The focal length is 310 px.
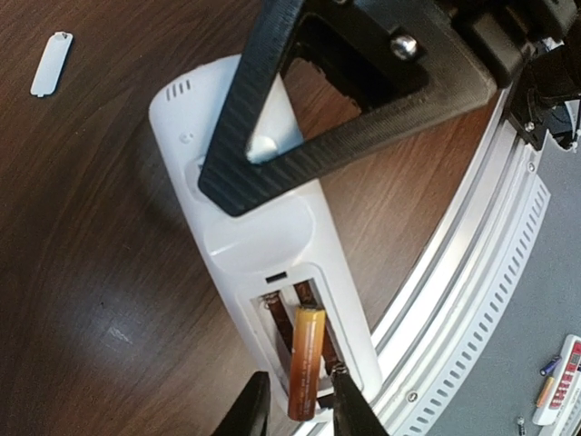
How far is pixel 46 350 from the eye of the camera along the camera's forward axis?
0.18 m

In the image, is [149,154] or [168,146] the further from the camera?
[149,154]

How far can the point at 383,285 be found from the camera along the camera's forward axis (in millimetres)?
236

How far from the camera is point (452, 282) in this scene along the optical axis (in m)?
0.25

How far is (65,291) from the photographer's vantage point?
0.18m

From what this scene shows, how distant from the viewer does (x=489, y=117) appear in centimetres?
26.8

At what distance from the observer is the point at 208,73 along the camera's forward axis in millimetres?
79

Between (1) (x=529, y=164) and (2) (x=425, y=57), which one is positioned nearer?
(2) (x=425, y=57)

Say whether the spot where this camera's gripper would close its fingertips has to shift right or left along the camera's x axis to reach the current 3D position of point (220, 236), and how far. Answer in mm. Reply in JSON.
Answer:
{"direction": "left", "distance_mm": 24}

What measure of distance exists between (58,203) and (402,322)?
29.5 cm

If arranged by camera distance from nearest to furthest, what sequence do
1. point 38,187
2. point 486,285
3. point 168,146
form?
point 168,146, point 38,187, point 486,285

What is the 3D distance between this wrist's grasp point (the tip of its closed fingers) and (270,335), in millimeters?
20

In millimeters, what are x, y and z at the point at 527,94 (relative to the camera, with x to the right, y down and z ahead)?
(271, -156, 268)

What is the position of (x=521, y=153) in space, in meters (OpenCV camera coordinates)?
(0.252, -0.084, 0.276)

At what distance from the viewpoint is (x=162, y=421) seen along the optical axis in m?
0.20

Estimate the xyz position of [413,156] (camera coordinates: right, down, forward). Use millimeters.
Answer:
(98, -60, 245)

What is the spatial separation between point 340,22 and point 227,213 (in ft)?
0.20

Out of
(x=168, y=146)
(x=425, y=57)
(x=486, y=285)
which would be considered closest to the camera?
(x=425, y=57)

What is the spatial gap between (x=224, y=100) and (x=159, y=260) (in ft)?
0.53

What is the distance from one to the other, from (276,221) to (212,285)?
141mm

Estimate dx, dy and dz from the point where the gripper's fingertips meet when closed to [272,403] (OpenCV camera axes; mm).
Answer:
(-22, 87, 122)

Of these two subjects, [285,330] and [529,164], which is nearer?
[285,330]

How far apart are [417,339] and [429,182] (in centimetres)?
13.8

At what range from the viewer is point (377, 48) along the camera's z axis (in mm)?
67

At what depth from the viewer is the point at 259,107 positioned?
7.1 centimetres

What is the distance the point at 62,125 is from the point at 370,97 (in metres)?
0.23

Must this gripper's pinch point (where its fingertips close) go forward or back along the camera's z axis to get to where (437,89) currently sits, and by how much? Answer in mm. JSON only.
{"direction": "back", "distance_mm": 30}
